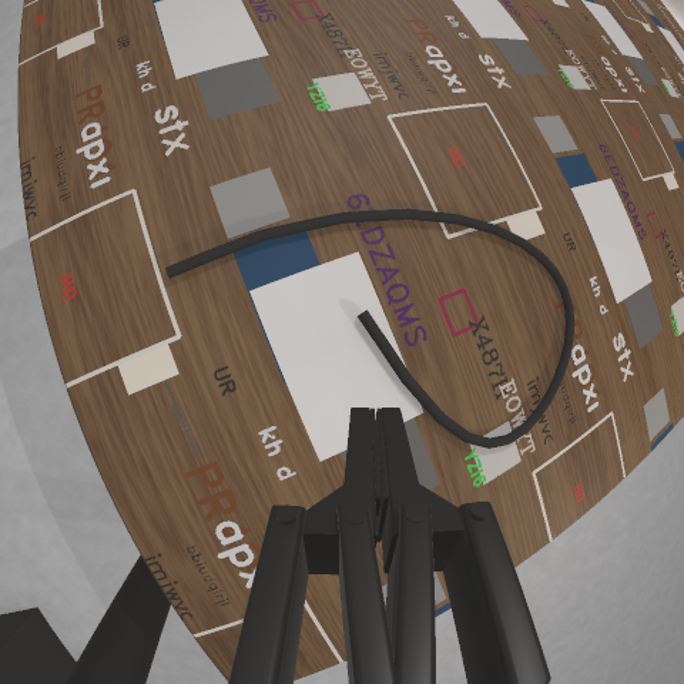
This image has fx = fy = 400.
fingers to the surface at (529,517) forward along the gripper's pointing direction - 37 mm
the surface at (143,99) horizontal side vs hand - Left
the surface at (431,331) camera depth - 216 mm
